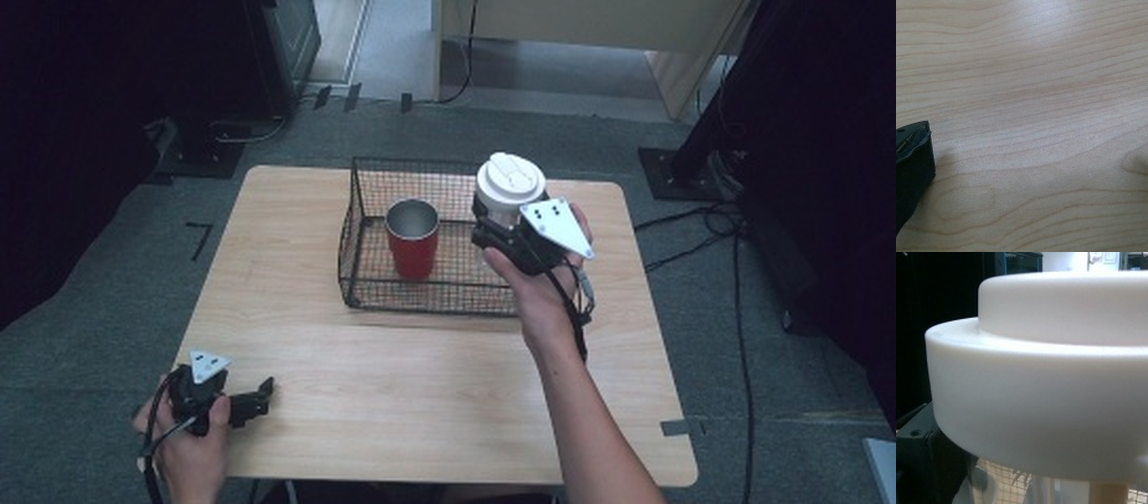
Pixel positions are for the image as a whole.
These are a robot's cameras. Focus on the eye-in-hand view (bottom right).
Would you say the point at [1114, 434] is behind the point at [917, 459], depth-wise, from the camera's view? True or false? Answer: false
Taking the point at [933, 474] as the closer one, how much farther is the point at [940, 261] in millimetres? A rough figure will do. Answer: 1341
Is the point at [958, 261] nearer the camera than the point at [941, 454], or is it the reverse? Answer: point at [941, 454]
I'd like the distance from the camera to the point at [1026, 267]. Answer in millimetres. A rough figure will do. Answer: 1687
Work out how far the point at [933, 474] is from the point at [941, 454]. Answer in millimetres. A rough figure will do. Answer: 5
